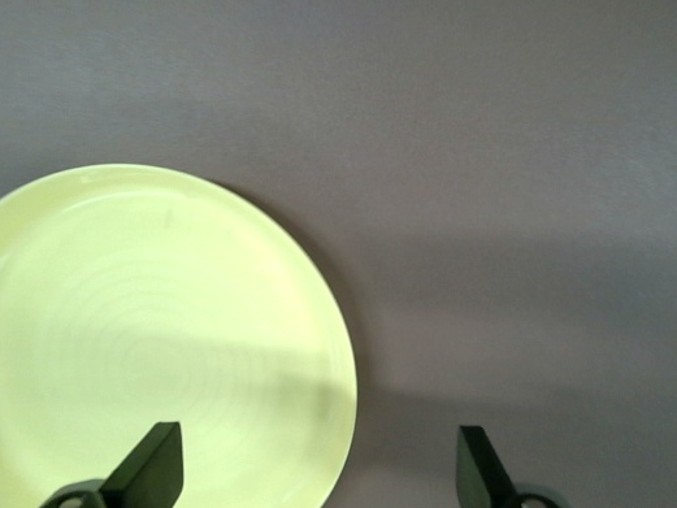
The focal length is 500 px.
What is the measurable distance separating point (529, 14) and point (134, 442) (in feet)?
0.82

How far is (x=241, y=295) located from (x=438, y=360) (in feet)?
0.29

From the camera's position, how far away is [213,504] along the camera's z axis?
0.759 feet

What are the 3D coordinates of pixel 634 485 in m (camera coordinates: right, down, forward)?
(0.134, 0.105, 0.219)

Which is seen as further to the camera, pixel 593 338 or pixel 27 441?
pixel 27 441

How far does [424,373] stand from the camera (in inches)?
8.63

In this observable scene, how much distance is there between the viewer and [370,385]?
0.22 metres

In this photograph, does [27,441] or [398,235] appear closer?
[398,235]

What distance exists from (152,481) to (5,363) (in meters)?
0.14

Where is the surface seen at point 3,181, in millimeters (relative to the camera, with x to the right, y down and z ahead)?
(-144, -31, 220)

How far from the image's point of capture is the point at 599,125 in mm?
199

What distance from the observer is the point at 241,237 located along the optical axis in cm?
21.1

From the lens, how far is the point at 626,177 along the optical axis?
201 millimetres

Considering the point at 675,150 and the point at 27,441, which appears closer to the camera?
the point at 675,150

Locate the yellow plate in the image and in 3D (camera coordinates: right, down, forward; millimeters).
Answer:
(135, 360), at (-89, 47, 225)

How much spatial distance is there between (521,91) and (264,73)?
0.10 metres

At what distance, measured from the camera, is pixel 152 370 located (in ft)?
0.74

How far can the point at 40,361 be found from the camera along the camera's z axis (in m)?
0.23
